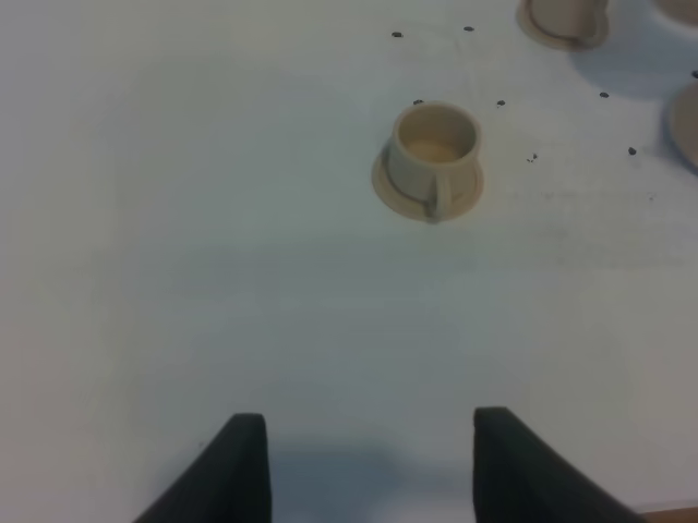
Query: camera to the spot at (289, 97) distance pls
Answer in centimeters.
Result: 45.5
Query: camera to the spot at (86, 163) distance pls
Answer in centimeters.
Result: 41.2
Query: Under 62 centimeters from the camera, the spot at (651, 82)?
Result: Yes.
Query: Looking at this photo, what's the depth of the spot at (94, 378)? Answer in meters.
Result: 0.330
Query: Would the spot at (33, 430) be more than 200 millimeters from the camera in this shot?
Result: Yes.
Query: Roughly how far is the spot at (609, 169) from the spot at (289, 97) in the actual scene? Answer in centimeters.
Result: 21.8
